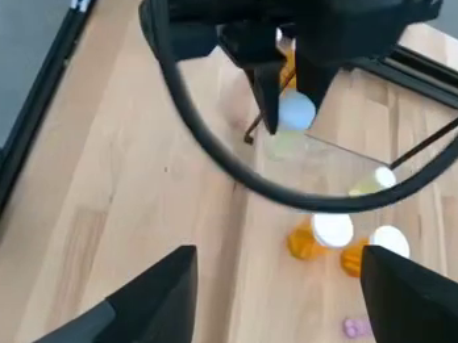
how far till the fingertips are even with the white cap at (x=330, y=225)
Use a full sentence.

The axial distance from the jaws to the white cap at (x=330, y=225) is 292 millimetres.

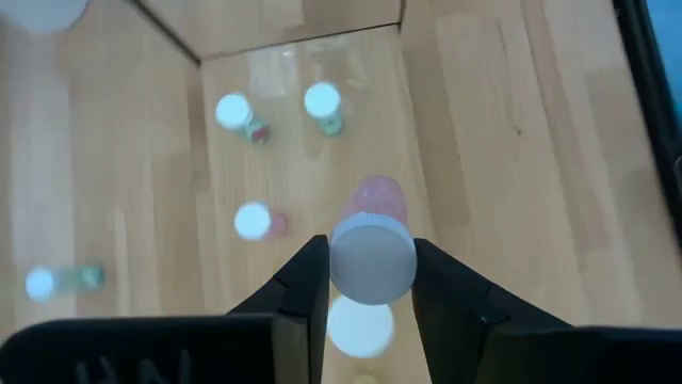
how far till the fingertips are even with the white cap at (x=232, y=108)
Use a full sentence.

The axial distance from the jaws to the white cap at (x=232, y=108) is 175 millimetres.

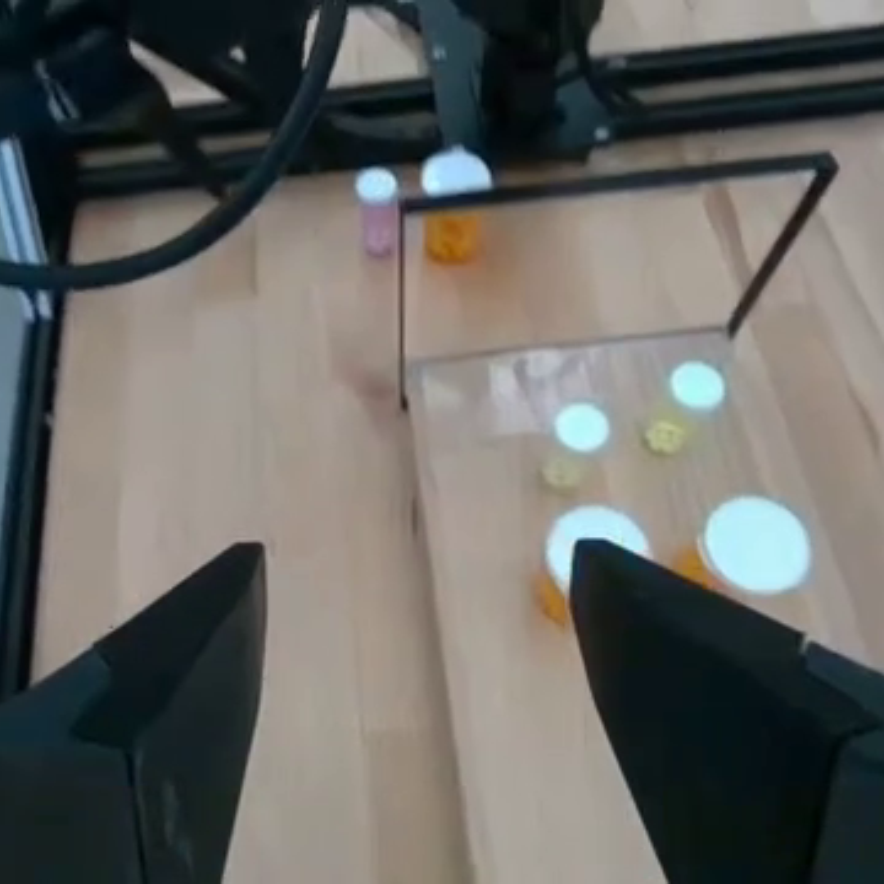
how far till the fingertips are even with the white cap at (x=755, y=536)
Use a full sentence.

The axial distance from the jaws to the white cap at (x=755, y=536) is 221 millimetres.

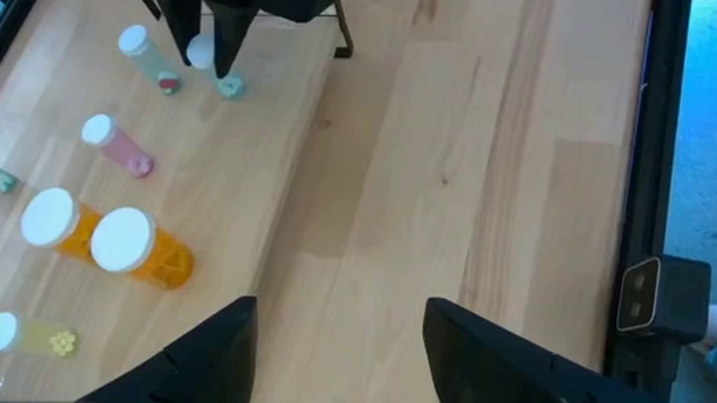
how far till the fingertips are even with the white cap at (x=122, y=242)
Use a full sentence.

The axial distance from the jaws to the white cap at (x=122, y=242) is 181 millimetres.

